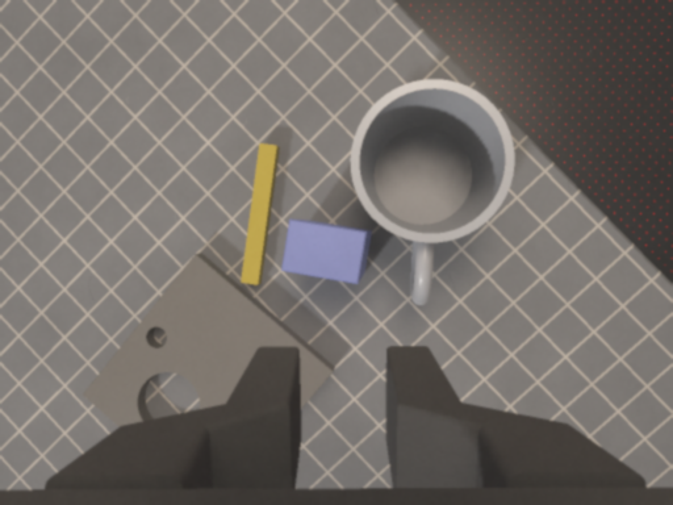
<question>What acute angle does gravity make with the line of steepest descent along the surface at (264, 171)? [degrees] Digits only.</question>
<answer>89</answer>
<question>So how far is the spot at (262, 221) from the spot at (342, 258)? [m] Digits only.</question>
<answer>0.095</answer>
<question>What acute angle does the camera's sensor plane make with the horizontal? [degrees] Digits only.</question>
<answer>6</answer>
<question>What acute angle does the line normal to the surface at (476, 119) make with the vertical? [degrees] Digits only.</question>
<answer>87</answer>
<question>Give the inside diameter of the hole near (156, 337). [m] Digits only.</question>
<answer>0.015</answer>
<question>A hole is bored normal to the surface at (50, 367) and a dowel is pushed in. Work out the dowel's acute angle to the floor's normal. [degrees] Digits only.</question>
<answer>0</answer>
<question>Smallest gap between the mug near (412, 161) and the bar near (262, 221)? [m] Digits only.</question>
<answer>0.063</answer>
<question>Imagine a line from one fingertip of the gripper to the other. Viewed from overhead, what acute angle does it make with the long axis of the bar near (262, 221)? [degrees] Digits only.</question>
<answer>81</answer>
